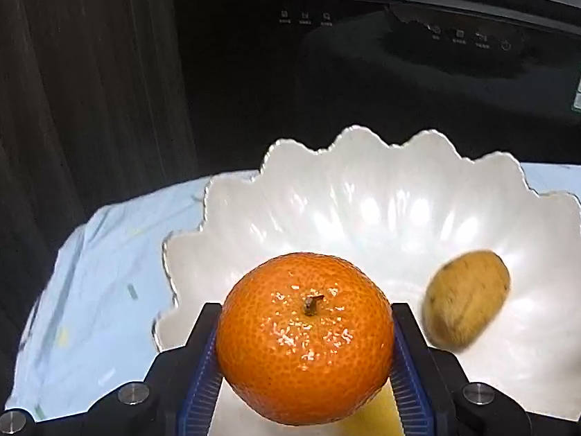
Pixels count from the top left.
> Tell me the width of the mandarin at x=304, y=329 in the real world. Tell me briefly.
Just about 1.7 inches.
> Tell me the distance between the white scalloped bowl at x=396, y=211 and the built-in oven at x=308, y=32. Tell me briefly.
Straight line: 11.4 inches.
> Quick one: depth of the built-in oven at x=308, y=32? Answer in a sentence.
The depth is 19.9 inches.
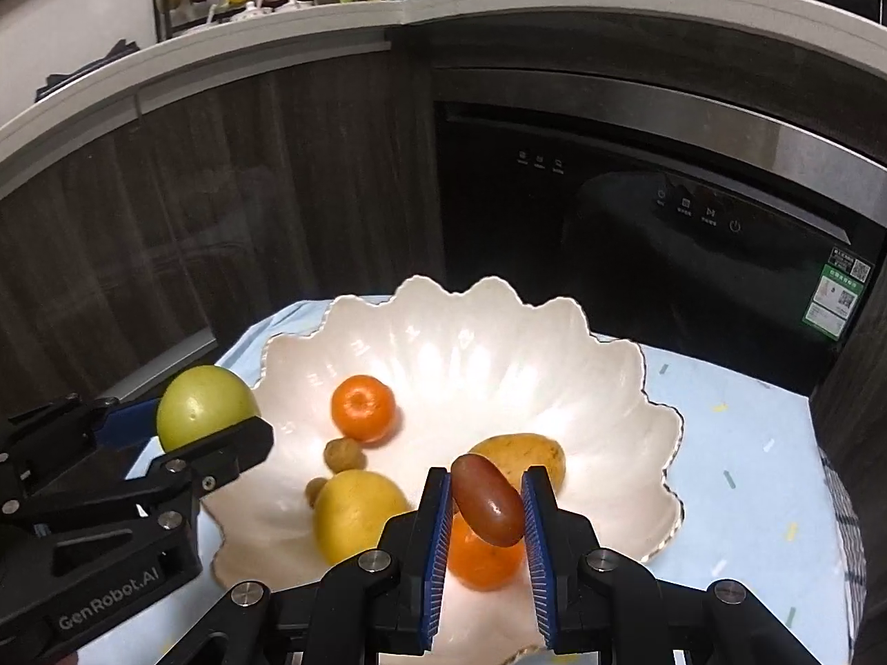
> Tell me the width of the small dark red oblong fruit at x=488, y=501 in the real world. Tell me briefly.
Just about 0.6 inches.
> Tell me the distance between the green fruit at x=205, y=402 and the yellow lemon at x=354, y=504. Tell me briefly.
Straight line: 3.8 inches.
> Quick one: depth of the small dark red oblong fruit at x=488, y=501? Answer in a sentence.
The depth is 4.3 inches.
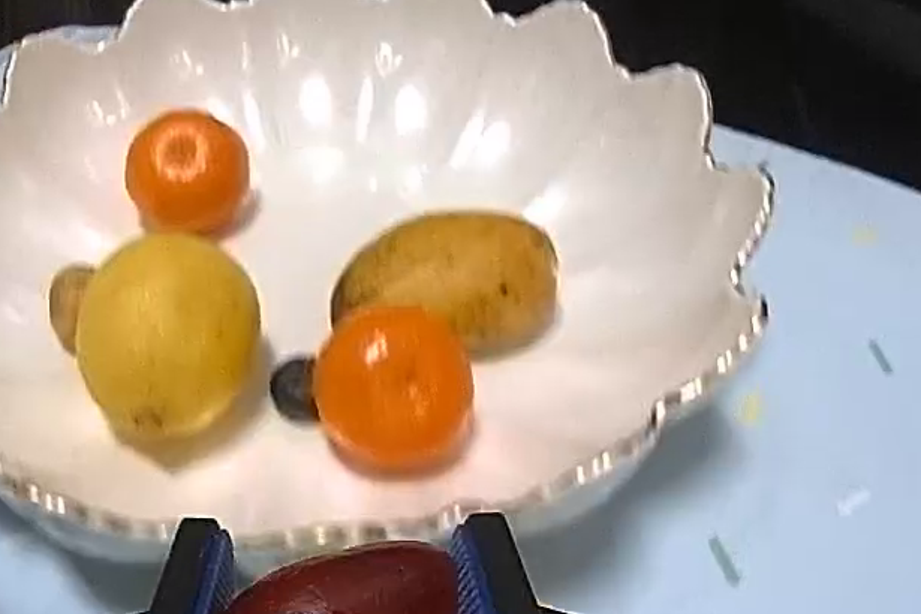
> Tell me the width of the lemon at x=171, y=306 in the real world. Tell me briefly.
Just about 2.1 inches.
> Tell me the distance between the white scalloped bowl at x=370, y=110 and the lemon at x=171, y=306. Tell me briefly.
Straight line: 6.4 inches.
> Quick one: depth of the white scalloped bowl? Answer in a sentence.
The depth is 14.9 inches.
